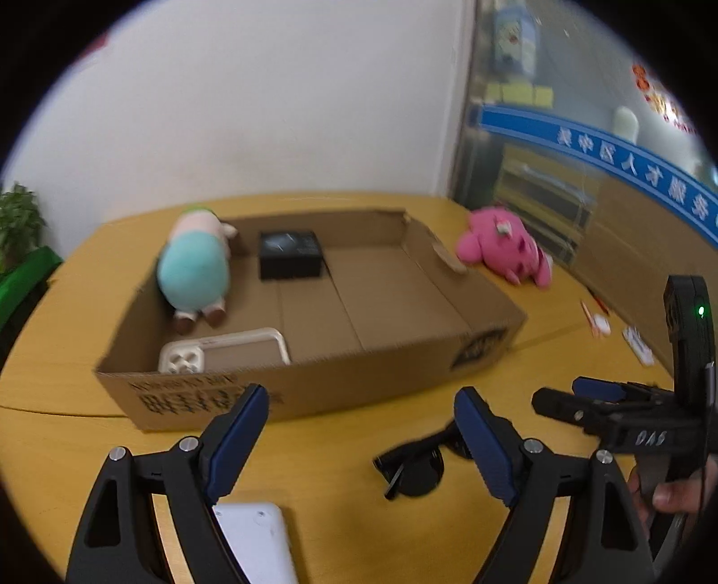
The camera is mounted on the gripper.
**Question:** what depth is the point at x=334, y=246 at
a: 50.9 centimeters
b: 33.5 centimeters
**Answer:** a

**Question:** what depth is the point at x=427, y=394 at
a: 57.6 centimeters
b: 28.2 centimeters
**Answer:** b

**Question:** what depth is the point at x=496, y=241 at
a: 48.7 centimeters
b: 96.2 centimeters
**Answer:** a

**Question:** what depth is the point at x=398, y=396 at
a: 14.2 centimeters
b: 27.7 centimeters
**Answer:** b

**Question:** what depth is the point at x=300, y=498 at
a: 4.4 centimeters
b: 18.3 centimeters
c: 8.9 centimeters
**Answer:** b

